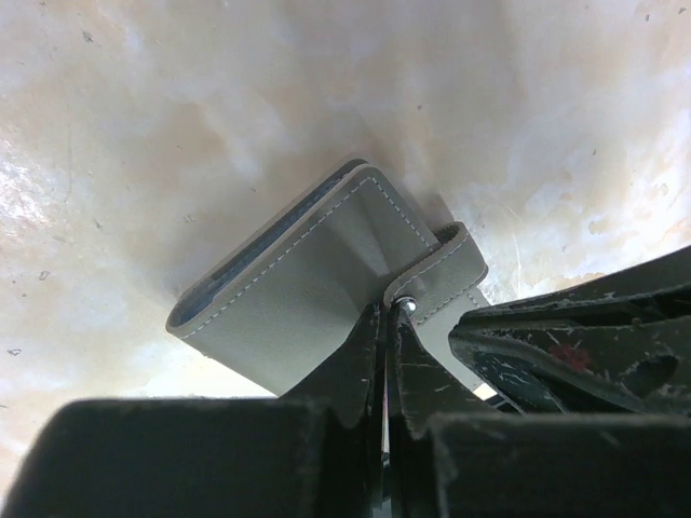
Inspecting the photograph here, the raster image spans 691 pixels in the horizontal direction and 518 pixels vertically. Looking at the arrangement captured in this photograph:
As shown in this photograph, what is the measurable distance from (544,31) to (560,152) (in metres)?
0.041

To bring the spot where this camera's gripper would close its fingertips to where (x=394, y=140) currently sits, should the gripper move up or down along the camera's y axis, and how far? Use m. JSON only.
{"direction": "up", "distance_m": 0.054}

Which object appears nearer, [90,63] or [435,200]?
[90,63]

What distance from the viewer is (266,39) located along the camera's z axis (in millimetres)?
114

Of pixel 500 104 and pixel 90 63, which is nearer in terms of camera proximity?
pixel 90 63

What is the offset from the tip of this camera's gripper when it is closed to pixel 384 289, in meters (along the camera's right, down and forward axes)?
(0.000, -0.009, 0.001)

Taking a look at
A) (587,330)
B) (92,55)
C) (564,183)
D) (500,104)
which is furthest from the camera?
(564,183)

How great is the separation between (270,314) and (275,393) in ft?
0.115

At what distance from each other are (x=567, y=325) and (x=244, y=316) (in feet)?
0.291

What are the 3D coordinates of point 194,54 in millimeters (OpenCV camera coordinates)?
(-35, -48, 112)

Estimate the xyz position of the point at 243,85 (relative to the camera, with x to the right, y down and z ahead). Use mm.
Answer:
(-25, -43, 119)

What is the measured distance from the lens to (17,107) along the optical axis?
0.361ft

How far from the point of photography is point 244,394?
0.176 metres

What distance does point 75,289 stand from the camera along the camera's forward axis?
0.451ft

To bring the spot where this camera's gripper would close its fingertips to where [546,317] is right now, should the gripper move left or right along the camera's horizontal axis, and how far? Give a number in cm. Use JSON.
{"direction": "right", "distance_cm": 3.3}

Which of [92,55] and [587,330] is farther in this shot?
[92,55]

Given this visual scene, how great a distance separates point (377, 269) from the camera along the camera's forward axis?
144 mm

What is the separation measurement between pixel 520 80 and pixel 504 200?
0.132ft

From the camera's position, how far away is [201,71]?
4.51 inches

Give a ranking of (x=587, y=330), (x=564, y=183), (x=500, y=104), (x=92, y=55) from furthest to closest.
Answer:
(x=564, y=183)
(x=500, y=104)
(x=92, y=55)
(x=587, y=330)

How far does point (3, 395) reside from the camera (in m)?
0.151

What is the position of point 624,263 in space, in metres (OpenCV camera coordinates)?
(0.121, 0.002, 0.193)

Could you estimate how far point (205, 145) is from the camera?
124 millimetres

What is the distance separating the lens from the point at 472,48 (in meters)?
0.127

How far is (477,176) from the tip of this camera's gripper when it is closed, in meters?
0.056

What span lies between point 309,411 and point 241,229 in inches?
4.39
